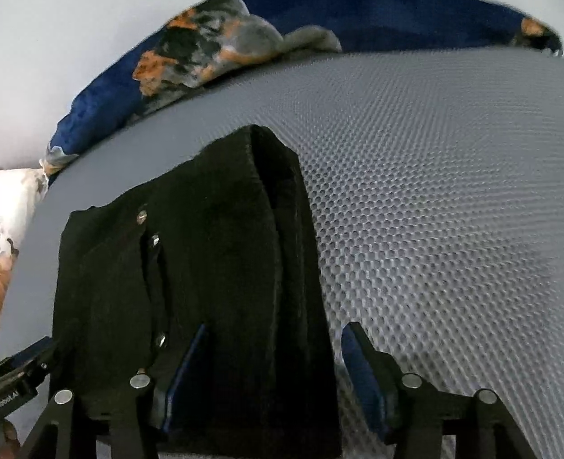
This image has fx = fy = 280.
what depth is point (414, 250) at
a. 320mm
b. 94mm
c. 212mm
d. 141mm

d

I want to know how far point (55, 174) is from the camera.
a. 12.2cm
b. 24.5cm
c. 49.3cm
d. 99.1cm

c

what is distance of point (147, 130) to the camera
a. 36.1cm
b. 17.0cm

a

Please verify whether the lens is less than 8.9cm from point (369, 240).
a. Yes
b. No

b

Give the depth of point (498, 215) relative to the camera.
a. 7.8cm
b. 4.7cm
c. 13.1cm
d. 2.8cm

c

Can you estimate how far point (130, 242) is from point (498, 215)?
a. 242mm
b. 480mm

a

